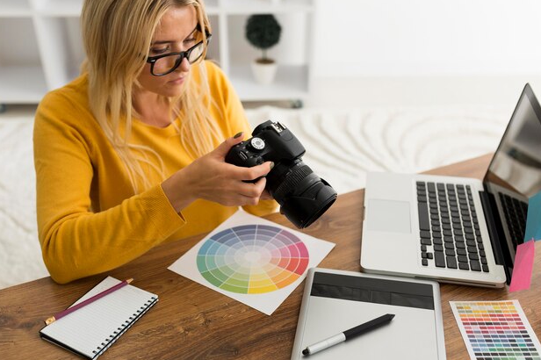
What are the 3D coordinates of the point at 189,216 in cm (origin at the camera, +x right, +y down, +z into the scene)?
(-19, 8, 123)

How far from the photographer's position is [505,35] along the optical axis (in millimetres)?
3175

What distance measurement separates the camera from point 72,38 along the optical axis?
9.51 ft

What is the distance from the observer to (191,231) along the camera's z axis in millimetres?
1251

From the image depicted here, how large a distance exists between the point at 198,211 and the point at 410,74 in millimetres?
2319

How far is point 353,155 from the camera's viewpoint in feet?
7.89

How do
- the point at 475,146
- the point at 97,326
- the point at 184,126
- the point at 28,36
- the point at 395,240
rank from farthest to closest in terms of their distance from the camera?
the point at 28,36, the point at 475,146, the point at 184,126, the point at 395,240, the point at 97,326

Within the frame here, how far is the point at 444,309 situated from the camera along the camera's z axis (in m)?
0.89

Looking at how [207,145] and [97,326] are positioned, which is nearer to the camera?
[97,326]

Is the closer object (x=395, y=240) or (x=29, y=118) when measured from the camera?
(x=395, y=240)

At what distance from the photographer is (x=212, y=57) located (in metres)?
2.90

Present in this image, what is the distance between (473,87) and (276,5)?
4.24 ft

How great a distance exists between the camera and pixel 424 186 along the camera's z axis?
119 cm

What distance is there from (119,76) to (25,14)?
1736mm

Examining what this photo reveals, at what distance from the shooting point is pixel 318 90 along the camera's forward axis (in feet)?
10.0

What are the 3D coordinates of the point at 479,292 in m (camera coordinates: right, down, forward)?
(0.36, 0.20, 0.93)

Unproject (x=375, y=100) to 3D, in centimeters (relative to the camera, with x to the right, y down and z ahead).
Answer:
(58, -44, 295)

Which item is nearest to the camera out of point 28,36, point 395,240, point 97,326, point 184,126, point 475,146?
point 97,326

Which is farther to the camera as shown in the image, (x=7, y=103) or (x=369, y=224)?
(x=7, y=103)

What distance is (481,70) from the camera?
325 cm

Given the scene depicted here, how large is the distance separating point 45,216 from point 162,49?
1.30ft

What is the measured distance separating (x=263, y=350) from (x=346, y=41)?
2.58 metres

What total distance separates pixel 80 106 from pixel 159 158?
205mm
